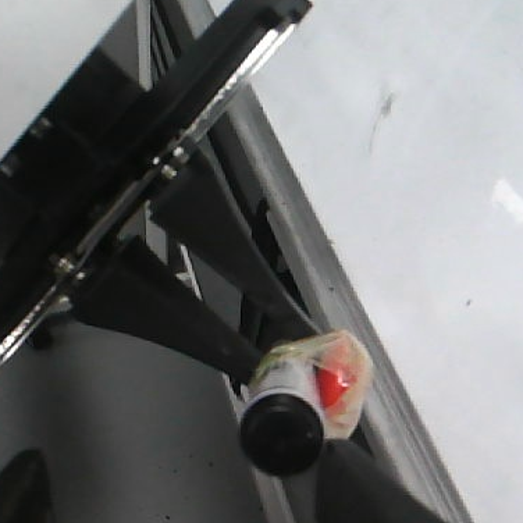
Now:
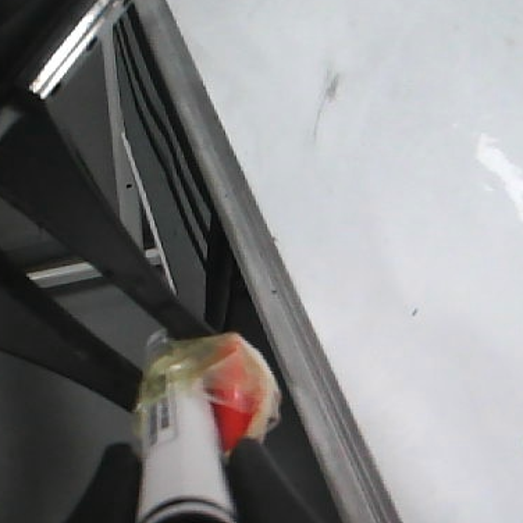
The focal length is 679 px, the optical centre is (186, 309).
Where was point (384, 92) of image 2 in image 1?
[437, 109]
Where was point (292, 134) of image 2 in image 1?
[348, 147]
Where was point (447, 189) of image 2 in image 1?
[498, 193]
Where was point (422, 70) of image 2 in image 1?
[472, 89]
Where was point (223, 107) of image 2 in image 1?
[280, 125]
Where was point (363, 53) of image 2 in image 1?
[416, 75]
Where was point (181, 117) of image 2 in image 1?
[239, 134]
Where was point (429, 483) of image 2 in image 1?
[483, 455]
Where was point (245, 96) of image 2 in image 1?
[302, 115]
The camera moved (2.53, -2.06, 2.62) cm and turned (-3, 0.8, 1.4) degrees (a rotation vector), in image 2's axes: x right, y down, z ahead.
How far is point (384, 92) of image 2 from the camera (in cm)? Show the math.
Match in image 1: (437, 109)
Lens distortion: small
With the camera's turn undone = (437, 109) rotated by (3, -0.8, -1.4) degrees = (425, 65)
Shift in x = 425 − 384 = 41 px
Pixels from centre = 425 − 186 = 239 px
Depth = (focal length × move right − pixels from centre × move ahead) ÷ shift = (679 × 2.53 − 239 × 2.62) ÷ 41 = (1717.87 − 626.18) ÷ 41 = 1091.69 ÷ 41 = 26.6 cm
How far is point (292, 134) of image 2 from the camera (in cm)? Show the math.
Match in image 1: (348, 147)
Lens distortion: small
With the camera's turn undone = (348, 147) rotated by (3, -0.8, -1.4) degrees = (336, 106)
Shift in x = 336 − 292 = 44 px
Pixels from centre = 336 − 186 = 150 px
Depth = (focal length × move right − pixels from centre × move ahead) ÷ shift = (679 × 2.53 − 150 × 2.62) ÷ 44 = (1717.87 − 393) ÷ 44 = 1324.87 ÷ 44 = 30.1 cm
